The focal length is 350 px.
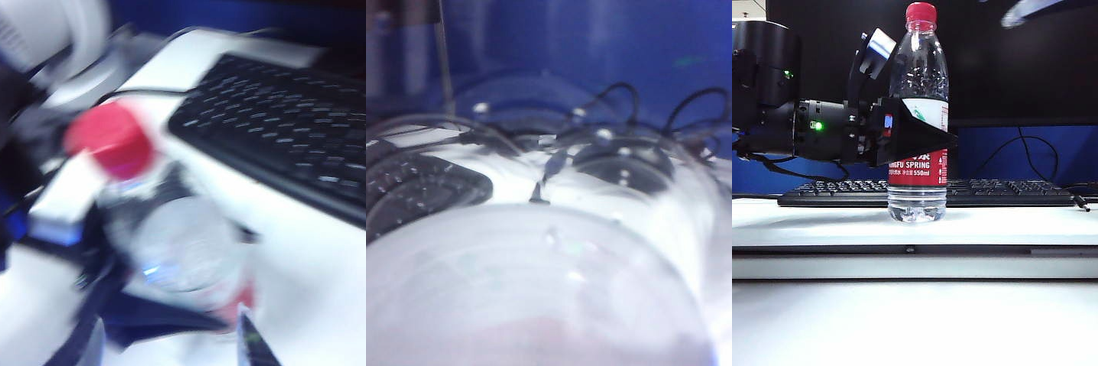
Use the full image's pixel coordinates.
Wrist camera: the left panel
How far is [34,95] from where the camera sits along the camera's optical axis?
0.604 metres

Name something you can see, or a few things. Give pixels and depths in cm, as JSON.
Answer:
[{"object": "cap", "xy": [110, 141], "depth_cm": 13.3}, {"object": "keyboard", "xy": [319, 145], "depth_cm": 35.0}]

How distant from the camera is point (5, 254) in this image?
0.270 meters

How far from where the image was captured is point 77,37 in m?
0.561

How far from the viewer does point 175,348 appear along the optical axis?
1.004ft

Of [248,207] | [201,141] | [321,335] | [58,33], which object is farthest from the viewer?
[58,33]

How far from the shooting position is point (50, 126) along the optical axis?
503mm

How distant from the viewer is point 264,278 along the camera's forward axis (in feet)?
1.043

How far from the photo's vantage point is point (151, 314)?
21.9 centimetres

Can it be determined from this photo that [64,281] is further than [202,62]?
No

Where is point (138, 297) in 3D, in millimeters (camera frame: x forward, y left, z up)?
(223, 28, -73)

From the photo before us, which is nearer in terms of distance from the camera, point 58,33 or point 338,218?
point 338,218

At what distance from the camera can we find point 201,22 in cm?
61.8

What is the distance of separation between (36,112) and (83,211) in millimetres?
402

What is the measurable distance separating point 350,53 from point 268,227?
261mm

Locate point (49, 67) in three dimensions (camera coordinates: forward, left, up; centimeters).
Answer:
(62.8, 23.4, 20.4)

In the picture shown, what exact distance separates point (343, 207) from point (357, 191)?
1.8 cm

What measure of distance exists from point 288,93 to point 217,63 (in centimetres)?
12.4
